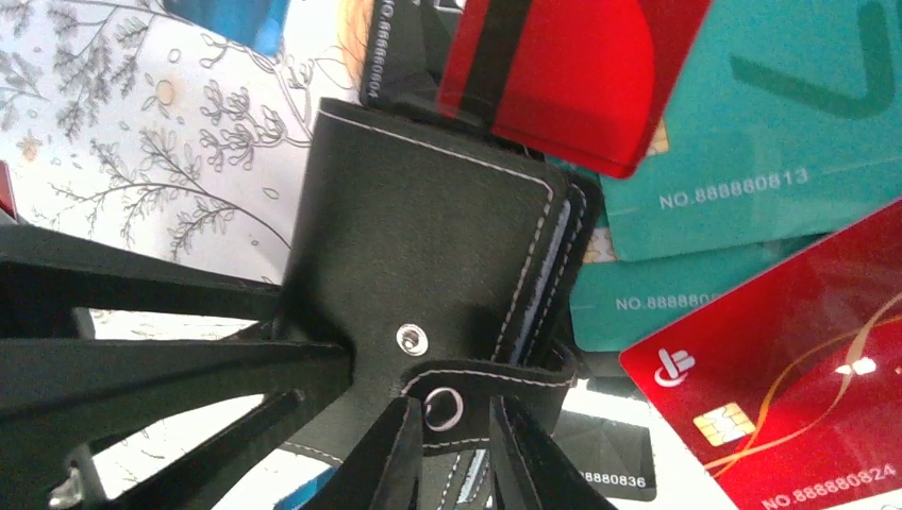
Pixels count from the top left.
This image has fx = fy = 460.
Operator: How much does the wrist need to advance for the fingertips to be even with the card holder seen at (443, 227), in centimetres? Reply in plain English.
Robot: 2.9 cm from the fingertips.
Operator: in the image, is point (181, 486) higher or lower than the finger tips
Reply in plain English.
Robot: In the image, point (181, 486) appears lower than the finger tips.
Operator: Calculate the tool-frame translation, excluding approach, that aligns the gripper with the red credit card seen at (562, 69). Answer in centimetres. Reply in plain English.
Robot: Move the gripper 2.2 cm to the right and 6.6 cm up.
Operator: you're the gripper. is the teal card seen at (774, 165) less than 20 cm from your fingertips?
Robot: yes
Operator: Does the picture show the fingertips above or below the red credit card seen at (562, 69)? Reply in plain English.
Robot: In the picture, the fingertips are below the red credit card seen at (562, 69).
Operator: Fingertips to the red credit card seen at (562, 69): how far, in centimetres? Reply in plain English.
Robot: About 8.3 cm.
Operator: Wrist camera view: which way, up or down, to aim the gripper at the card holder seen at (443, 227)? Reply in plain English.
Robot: Up, toward the card holder seen at (443, 227).
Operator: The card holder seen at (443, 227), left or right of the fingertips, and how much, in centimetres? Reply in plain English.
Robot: Close to 0.5 cm to the left.
